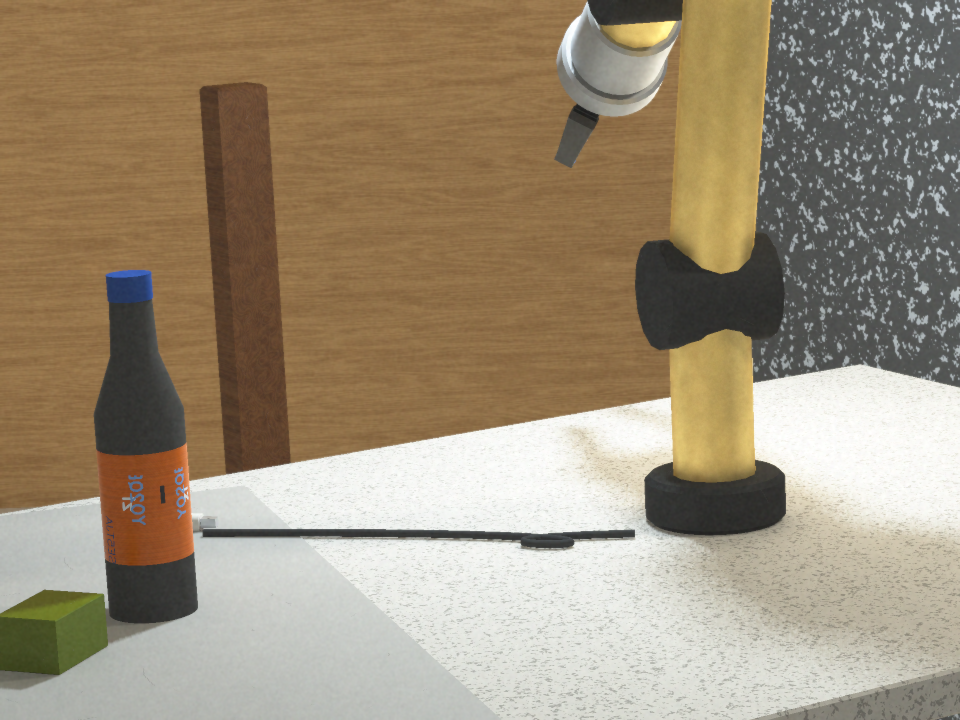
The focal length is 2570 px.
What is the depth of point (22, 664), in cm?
161.7
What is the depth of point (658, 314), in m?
1.858
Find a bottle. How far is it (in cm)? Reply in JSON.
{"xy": [142, 466], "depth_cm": 168.9}
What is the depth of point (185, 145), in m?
5.300
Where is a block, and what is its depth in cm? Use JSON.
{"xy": [52, 632], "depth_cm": 160.4}
